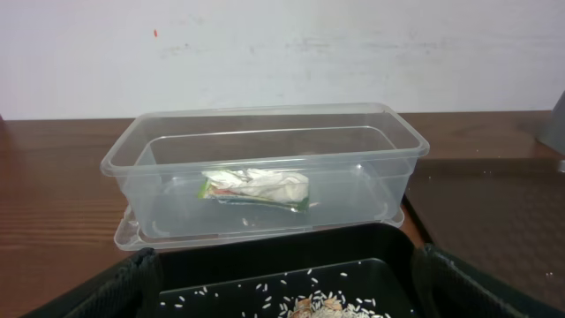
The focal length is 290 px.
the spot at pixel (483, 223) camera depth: 33 cm
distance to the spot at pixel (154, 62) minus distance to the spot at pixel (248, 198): 24 cm
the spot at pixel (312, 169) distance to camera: 27 cm
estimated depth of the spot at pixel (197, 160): 39 cm
